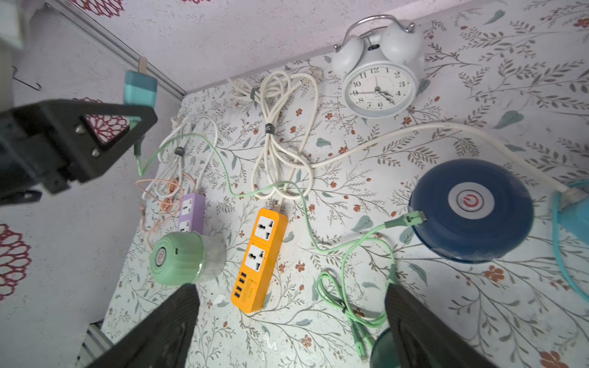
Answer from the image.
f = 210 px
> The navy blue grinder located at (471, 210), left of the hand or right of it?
right
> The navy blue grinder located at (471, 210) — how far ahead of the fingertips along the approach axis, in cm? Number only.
8.0
